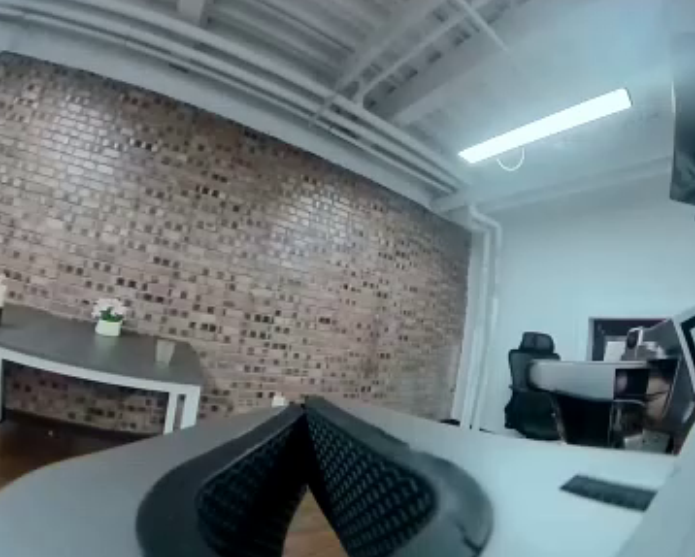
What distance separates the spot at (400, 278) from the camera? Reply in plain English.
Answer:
The spot at (400, 278) sits 9.3 feet from the camera.
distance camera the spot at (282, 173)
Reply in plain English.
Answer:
The range from the camera to the spot at (282, 173) is 6.9 feet.
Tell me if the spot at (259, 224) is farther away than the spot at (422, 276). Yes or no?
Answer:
no
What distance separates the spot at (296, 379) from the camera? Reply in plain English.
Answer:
Seen from the camera, the spot at (296, 379) lies at a depth of 7.1 feet.
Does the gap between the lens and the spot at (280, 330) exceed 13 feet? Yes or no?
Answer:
no
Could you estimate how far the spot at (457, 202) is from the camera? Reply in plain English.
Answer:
The spot at (457, 202) appears at a camera distance of 9.7 feet.
